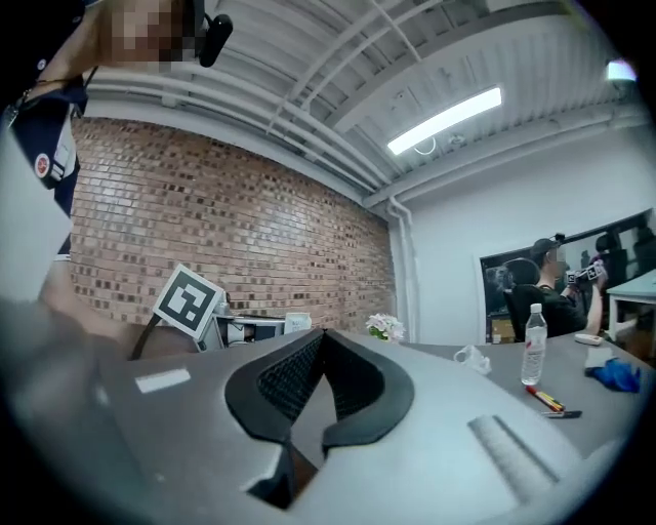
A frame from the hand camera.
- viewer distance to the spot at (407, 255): 2.25 metres
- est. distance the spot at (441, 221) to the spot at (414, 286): 1.09 metres
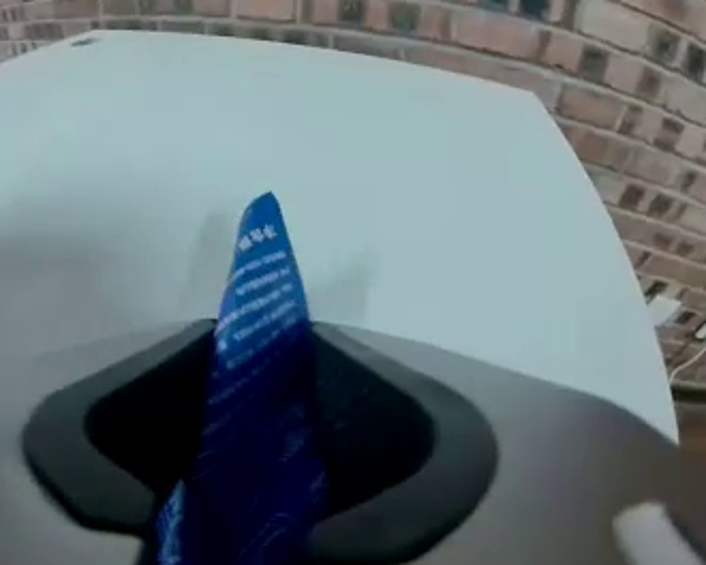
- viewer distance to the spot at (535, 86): 0.41 metres
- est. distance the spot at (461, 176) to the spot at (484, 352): 0.13 metres
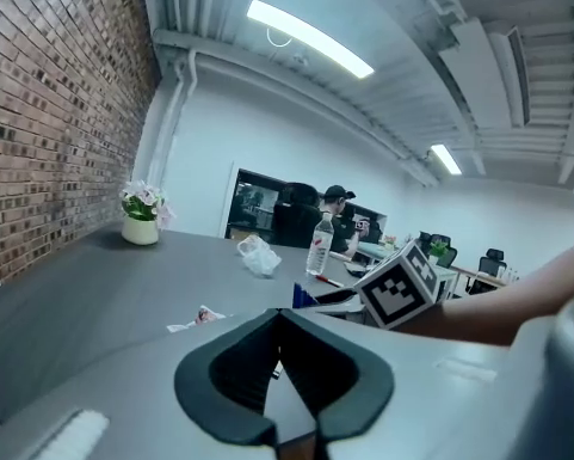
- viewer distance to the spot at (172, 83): 1.74 metres
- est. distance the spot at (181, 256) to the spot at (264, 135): 2.39 metres
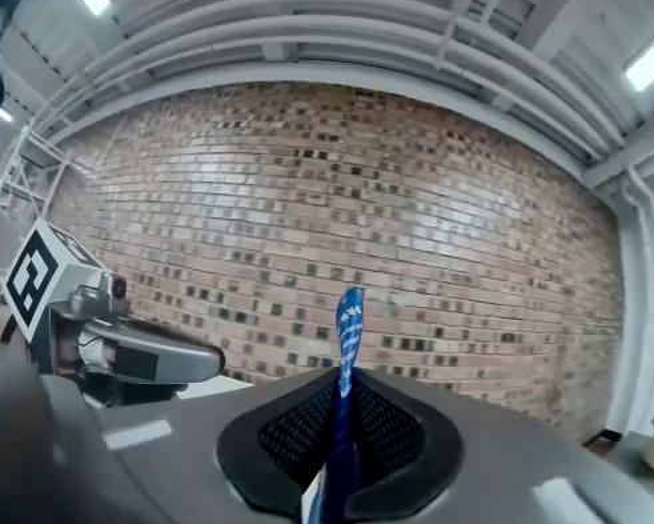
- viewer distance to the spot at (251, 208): 0.86 metres
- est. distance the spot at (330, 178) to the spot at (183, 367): 0.89 metres
